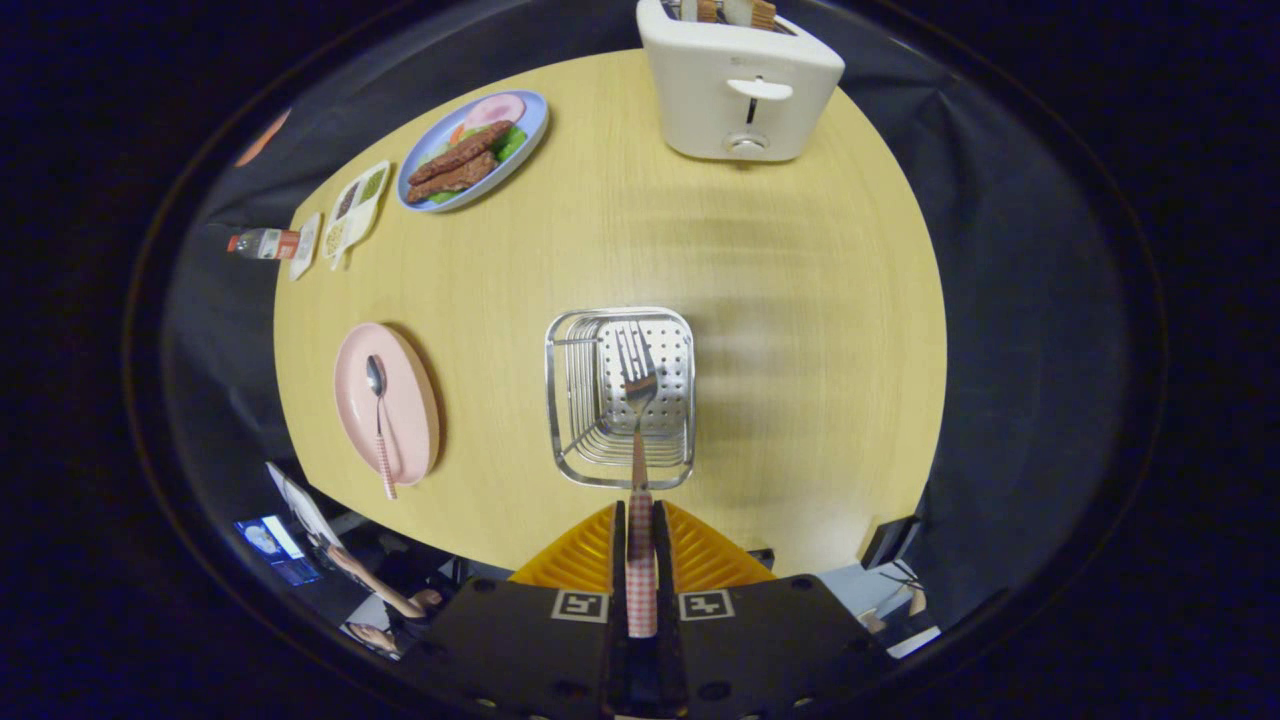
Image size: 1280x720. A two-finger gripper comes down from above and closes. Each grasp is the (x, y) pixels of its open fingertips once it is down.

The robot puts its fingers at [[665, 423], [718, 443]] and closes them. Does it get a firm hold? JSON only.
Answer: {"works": true}

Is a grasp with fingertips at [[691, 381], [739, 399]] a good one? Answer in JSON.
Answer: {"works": false, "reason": "slips"}

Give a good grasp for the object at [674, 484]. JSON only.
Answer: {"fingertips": [[664, 436], [710, 451]]}

